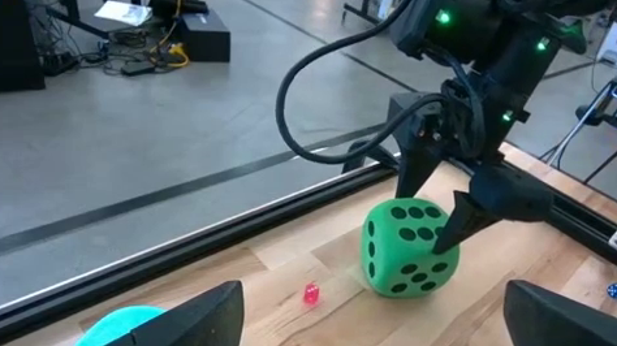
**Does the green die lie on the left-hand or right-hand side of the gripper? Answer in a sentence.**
That's right.

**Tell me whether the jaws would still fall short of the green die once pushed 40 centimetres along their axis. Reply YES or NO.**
NO.

